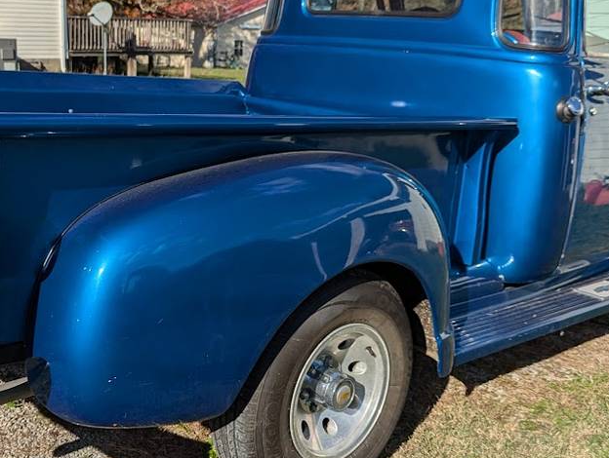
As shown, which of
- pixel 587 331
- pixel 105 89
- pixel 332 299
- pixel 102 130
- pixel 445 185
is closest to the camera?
pixel 102 130

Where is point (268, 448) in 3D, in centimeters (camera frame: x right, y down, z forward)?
(-12, 71, 268)

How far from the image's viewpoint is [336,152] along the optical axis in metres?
2.87

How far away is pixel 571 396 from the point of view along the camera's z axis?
13.4 feet

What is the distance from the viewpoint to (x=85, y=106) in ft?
13.2

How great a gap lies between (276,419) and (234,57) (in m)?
37.7

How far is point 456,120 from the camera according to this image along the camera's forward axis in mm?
3322

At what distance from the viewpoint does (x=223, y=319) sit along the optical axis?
2348mm

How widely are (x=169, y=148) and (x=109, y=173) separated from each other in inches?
8.7

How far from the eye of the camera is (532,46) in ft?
12.3

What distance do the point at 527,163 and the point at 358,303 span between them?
127 cm

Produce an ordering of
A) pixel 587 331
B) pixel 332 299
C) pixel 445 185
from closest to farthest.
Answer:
pixel 332 299 → pixel 445 185 → pixel 587 331

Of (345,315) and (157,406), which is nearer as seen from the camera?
(157,406)

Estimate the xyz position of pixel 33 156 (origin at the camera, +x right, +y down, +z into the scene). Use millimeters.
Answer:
(-723, -194, 2160)

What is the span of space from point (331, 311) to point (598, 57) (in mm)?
2121

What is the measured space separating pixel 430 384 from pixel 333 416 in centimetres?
115

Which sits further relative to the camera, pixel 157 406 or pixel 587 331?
pixel 587 331

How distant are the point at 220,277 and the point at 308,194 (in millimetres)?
435

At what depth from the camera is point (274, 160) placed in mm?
2654

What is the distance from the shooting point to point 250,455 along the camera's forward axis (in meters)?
2.67

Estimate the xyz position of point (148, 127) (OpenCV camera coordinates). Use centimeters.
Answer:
(-45, -29, 234)

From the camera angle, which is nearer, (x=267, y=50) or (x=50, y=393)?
(x=50, y=393)

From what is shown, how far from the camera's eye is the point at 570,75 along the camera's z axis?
12.3 ft
